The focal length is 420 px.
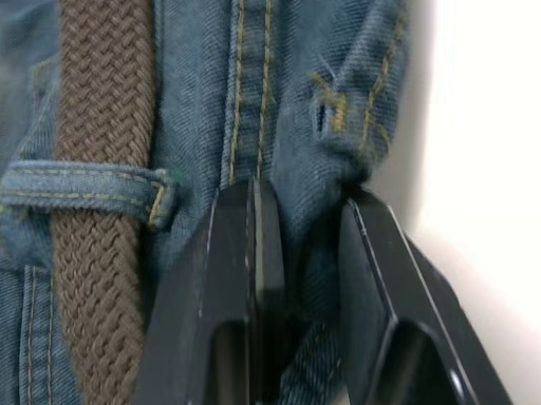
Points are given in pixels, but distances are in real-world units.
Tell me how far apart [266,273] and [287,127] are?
0.035 m

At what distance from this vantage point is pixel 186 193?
98 millimetres

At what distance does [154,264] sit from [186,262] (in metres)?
0.028

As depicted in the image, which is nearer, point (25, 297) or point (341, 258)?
point (341, 258)

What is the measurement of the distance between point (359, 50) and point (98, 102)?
0.219 feet

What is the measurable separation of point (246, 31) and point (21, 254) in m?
0.079

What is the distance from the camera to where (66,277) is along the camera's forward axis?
3.69 inches

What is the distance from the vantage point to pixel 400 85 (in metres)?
0.086

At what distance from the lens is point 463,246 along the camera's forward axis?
9.1cm

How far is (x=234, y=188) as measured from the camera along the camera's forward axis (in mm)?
80

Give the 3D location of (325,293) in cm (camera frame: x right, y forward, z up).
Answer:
(1.0, 8.1, -1.7)

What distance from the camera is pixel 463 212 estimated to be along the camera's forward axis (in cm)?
9.2

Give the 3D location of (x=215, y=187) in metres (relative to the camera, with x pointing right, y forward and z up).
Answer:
(-0.013, 0.094, 0.004)

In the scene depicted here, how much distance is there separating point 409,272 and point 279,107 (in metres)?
0.048

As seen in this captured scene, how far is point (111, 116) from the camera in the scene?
0.104 m

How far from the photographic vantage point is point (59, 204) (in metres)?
0.095

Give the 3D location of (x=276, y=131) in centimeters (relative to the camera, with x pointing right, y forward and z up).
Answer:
(0.1, 9.5, 1.6)

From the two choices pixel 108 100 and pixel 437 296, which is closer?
pixel 437 296

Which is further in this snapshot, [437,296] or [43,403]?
[43,403]

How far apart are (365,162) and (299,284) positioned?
0.026 metres

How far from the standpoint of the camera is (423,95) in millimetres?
97
